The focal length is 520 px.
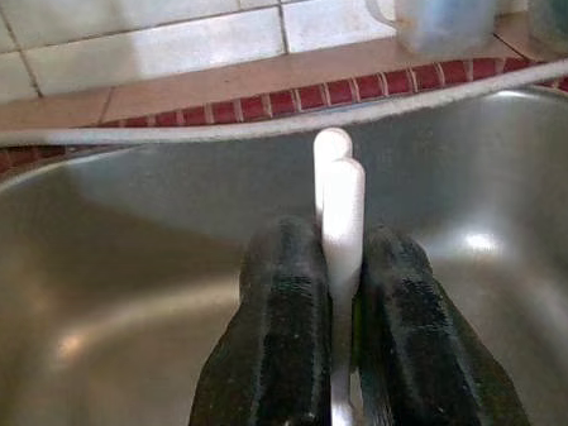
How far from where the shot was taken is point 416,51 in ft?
1.144

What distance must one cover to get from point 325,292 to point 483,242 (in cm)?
34.4

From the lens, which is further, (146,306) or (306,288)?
(146,306)

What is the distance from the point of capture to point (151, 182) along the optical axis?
1.127ft

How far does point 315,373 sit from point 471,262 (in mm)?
361

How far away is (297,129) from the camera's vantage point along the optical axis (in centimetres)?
32.2

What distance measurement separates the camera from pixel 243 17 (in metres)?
0.371

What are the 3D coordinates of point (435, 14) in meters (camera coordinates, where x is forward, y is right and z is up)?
(0.325, 0.098, 0.128)

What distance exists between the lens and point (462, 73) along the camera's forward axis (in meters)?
0.331

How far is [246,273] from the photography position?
0.276 ft

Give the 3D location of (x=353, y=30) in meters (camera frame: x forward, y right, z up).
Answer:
(0.384, 0.053, 0.138)

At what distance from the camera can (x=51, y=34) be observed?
0.364 m

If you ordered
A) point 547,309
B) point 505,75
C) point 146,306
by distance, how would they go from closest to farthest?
point 505,75
point 547,309
point 146,306

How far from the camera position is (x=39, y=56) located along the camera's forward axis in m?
0.372

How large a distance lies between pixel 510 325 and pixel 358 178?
1.077 ft

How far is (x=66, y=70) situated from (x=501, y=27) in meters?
0.311

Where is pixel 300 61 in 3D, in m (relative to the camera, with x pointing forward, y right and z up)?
(0.378, 0.013, 0.112)

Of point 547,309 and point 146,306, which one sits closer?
point 547,309

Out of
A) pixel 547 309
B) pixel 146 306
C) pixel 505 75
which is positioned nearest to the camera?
pixel 505 75

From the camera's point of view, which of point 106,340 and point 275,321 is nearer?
point 275,321

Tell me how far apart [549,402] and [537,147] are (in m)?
0.162

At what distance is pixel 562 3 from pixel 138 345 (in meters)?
0.365

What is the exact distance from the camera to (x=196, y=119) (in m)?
0.335
